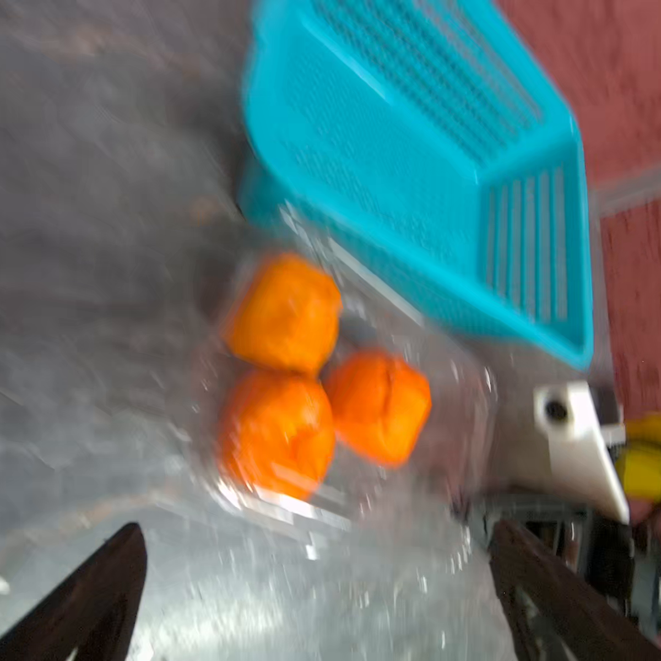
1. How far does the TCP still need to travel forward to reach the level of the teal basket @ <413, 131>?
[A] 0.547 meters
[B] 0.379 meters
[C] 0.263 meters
[B] 0.379 meters
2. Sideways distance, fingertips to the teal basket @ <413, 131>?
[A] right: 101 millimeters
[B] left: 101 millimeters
[A] right: 101 millimeters
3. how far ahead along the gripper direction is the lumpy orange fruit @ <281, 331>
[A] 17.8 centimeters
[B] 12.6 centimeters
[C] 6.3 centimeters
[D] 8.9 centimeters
[B] 12.6 centimeters
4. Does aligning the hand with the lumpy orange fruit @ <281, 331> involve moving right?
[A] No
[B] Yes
[A] No
